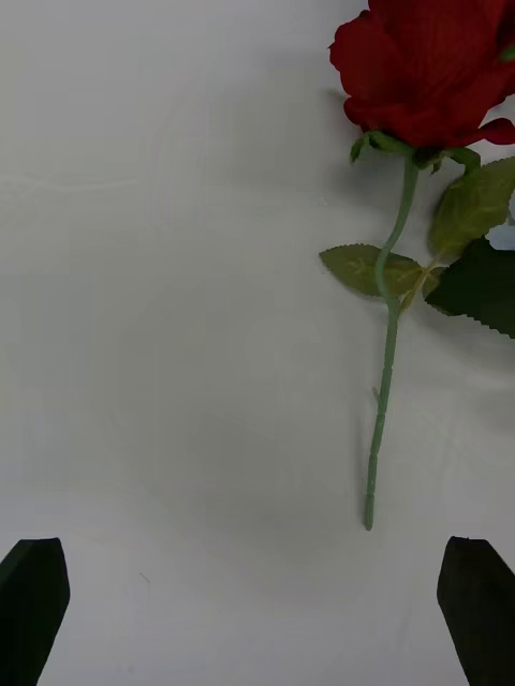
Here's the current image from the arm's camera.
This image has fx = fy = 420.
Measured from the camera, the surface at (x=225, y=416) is 26.9 cm away.
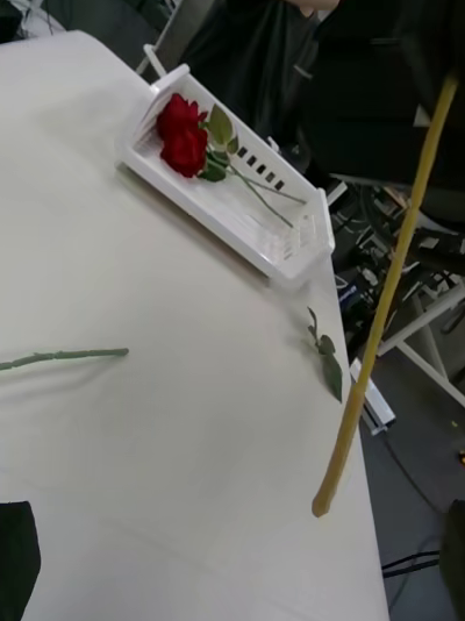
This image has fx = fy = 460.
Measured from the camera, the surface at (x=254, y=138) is 85.3 cm away.
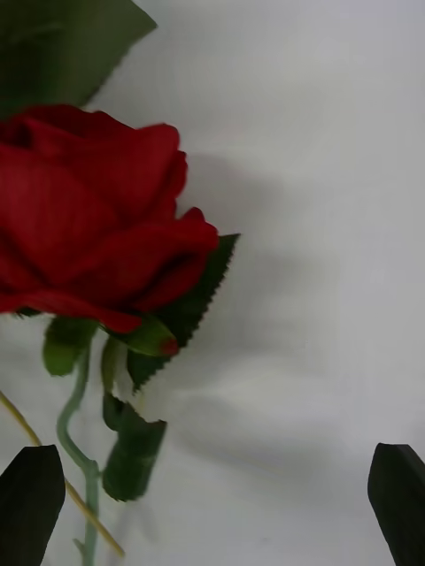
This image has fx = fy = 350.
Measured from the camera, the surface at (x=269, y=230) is 12.7 cm away.
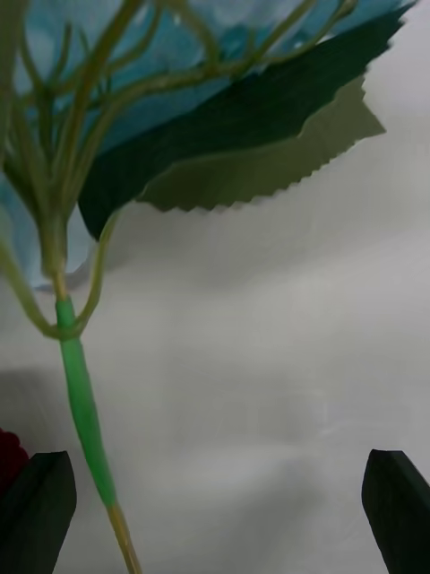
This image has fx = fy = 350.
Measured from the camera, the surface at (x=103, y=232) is 11.1 cm away.
